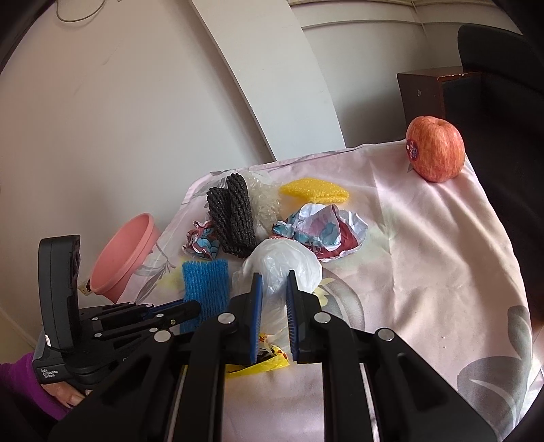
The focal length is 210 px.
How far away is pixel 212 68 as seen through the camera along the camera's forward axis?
0.555 meters

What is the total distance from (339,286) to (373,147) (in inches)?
8.38

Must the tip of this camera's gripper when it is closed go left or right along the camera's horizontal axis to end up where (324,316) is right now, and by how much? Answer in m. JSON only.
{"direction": "right", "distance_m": 0.019}

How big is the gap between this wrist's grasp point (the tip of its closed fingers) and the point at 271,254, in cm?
1.8

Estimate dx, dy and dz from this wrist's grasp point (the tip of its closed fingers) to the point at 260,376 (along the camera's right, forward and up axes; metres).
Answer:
(-0.011, 0.004, -0.084)

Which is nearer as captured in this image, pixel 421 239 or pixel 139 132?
pixel 421 239

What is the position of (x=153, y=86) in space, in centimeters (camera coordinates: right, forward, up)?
(-42.2, 52.5, 48.5)

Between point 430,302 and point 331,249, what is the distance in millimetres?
101

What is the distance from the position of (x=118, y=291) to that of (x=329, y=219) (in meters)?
0.371

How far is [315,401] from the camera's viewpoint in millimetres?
102

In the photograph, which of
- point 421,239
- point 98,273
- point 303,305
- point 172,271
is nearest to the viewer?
point 303,305

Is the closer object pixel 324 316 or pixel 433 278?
pixel 324 316

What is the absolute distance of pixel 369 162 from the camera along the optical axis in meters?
0.262

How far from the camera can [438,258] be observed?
139 mm

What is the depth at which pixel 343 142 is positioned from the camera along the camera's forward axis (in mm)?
723

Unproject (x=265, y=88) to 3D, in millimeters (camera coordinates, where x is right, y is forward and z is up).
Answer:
(-26, 553, 422)

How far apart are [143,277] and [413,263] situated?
36.6 centimetres

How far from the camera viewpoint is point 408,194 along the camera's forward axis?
0.201m

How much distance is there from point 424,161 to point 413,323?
17.2 cm

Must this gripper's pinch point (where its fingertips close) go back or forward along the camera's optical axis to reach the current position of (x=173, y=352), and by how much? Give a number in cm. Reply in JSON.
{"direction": "back", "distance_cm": 7.0}

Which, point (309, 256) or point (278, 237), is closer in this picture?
point (309, 256)

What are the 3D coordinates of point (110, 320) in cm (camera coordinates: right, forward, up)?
(-15.0, 13.3, -8.9)

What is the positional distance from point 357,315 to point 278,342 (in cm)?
6.7

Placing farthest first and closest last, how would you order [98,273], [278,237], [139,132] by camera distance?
[139,132] > [98,273] > [278,237]

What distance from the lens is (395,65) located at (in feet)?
2.493

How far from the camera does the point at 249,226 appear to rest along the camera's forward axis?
0.225m

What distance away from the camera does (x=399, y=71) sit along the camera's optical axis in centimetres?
78.2
